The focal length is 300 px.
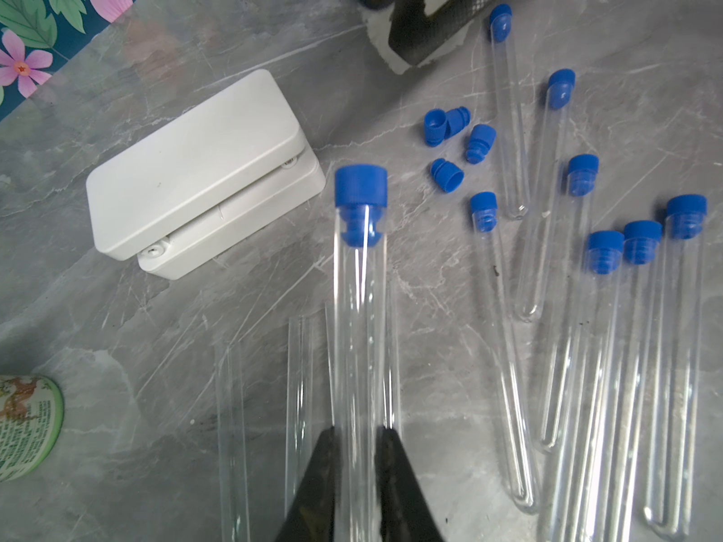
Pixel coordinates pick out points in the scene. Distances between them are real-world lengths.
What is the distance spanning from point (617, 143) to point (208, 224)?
0.895 ft

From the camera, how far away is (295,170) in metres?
0.21

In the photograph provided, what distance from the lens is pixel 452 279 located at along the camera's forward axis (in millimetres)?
188

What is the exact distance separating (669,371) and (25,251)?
476 mm

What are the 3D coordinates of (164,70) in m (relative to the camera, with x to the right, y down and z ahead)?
(-0.199, -0.190, 0.309)

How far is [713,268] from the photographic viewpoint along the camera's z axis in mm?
162

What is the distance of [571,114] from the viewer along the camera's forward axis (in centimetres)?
20.4

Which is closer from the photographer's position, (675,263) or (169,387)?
(675,263)

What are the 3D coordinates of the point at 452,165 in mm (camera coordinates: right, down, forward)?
(60, -65, 198)

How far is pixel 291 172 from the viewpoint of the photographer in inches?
8.12

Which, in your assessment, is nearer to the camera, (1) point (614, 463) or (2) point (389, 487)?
(2) point (389, 487)

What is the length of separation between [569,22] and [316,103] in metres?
0.20

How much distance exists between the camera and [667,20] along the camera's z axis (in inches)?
8.23

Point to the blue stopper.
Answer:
(361, 187)

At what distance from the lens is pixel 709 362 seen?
0.493 ft

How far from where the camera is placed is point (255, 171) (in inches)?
7.30

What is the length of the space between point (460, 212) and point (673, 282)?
4.69 inches

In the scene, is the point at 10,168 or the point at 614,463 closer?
the point at 614,463
